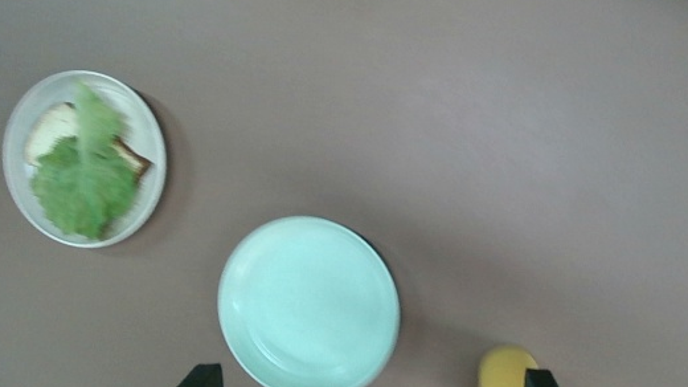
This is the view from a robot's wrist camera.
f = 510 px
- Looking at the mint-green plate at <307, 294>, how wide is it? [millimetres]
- about 203 mm
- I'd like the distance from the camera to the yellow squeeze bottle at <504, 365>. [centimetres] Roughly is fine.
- about 50 cm
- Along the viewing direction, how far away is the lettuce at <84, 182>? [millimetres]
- about 565 mm
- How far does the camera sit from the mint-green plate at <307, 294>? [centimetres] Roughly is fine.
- about 56 cm
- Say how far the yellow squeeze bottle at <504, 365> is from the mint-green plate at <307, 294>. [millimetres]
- about 222 mm
